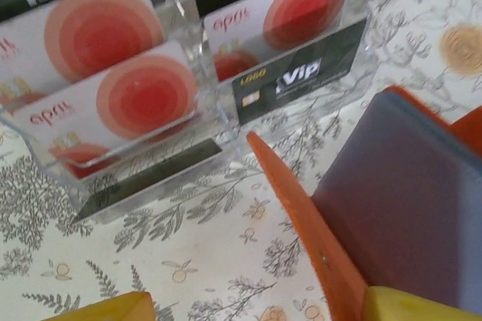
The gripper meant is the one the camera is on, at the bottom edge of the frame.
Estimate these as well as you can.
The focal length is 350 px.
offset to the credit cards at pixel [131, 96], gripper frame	0.064 metres to the left / 0.031 metres up / 0.112 metres forward
